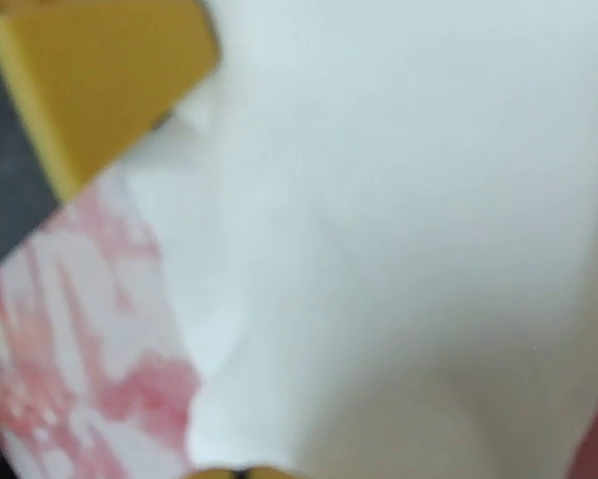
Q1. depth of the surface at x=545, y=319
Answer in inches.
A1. 3.2 in

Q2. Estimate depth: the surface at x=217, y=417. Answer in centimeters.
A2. 13.3 cm

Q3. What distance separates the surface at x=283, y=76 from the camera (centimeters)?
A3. 10.6 cm

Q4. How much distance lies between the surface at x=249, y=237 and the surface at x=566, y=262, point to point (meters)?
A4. 0.060 m

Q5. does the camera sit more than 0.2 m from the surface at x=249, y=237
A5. No

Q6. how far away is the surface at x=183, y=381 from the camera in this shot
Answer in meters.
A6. 0.165 m

